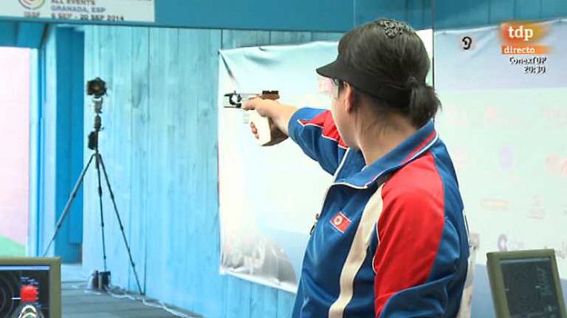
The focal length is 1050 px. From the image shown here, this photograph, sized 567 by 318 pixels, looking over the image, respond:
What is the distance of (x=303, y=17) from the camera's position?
557 centimetres

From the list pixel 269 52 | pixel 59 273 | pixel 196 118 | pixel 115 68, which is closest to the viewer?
pixel 59 273

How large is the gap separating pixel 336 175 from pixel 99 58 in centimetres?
789

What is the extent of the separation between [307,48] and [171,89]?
2.34 m

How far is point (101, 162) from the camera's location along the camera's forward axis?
28.6 feet

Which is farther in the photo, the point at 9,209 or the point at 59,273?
the point at 9,209

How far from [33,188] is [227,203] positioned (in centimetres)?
529

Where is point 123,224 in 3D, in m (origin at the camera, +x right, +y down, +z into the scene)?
(-1.36, 0.56, 8.95)

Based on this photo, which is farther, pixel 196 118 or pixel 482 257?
pixel 196 118

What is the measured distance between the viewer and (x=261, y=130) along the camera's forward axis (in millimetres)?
2580

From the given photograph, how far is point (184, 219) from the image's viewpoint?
25.4 feet

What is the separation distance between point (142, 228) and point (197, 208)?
120 centimetres

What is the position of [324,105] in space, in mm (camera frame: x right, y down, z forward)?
(209, -274, 5375)

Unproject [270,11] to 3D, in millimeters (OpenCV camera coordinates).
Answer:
(-68, -764, 5457)

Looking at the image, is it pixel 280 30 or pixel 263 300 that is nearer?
pixel 280 30

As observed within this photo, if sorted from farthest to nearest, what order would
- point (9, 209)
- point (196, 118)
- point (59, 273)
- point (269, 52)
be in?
point (9, 209), point (196, 118), point (269, 52), point (59, 273)

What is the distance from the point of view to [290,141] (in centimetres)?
585

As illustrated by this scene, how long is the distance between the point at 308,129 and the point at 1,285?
74cm

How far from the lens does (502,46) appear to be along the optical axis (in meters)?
4.32

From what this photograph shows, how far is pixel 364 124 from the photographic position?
5.61 feet

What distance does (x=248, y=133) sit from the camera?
21.0ft

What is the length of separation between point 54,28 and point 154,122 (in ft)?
9.38

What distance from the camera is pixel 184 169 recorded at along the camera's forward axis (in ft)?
25.3
